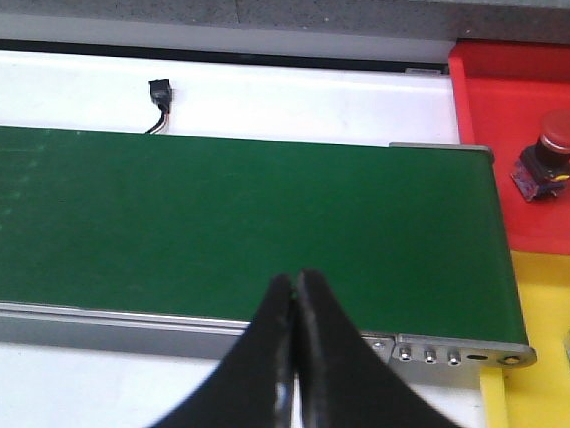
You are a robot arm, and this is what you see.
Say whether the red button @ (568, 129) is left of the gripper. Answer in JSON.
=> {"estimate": false}
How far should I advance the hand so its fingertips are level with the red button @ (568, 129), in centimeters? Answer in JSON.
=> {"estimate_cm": 26.6}
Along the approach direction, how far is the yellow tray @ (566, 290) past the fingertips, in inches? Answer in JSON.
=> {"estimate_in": 8.7}
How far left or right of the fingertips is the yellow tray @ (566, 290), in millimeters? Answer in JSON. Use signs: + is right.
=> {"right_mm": 200}
